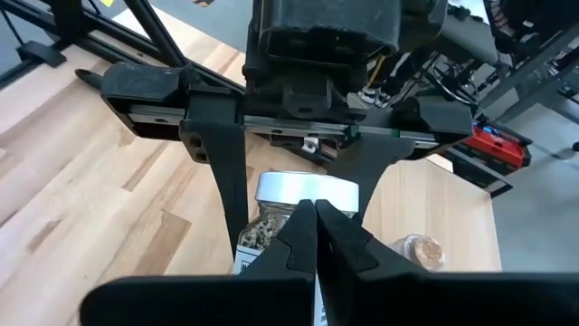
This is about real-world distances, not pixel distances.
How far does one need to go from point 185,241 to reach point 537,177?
272.8 cm

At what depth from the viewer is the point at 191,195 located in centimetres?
39.4

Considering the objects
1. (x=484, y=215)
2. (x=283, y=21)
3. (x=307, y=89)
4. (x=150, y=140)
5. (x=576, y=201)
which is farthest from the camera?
(x=576, y=201)

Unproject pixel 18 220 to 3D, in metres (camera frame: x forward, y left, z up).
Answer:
(0.314, 0.290, -0.061)

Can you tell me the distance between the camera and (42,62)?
0.416 meters

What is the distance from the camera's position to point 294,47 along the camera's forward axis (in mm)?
123

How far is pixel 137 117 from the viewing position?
0.147 meters

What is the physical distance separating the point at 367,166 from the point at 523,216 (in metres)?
2.353

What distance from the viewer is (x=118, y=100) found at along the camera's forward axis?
13.8 cm

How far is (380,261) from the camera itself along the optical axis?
0.206ft

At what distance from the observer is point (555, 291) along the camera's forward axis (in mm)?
35

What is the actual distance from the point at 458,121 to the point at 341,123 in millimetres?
62

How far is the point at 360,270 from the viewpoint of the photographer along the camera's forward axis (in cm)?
6.0

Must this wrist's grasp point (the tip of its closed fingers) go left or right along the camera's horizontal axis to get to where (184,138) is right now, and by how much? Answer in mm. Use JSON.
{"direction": "left", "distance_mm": 60}

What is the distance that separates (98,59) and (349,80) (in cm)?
46.2

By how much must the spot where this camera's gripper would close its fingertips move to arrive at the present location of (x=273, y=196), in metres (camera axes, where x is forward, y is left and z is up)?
(0.005, 0.016, 0.006)

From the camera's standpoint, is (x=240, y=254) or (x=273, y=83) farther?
(x=273, y=83)

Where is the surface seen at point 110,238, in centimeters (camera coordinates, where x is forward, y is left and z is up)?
(33.6, 20.3, -8.6)

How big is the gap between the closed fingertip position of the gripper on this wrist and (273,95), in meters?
0.066

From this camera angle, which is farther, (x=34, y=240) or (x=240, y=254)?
(x=34, y=240)

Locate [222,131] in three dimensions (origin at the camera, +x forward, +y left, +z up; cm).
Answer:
(13.3, 2.9, 1.4)

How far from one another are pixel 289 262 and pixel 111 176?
38.0 cm

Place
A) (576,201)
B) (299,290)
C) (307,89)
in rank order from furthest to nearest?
(576,201)
(307,89)
(299,290)

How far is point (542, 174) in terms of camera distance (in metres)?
2.241

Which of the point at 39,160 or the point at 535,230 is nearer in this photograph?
the point at 39,160

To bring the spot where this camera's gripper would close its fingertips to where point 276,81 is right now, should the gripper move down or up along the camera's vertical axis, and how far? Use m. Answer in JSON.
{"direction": "up", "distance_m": 0.058}

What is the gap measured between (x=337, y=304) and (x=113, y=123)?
428mm
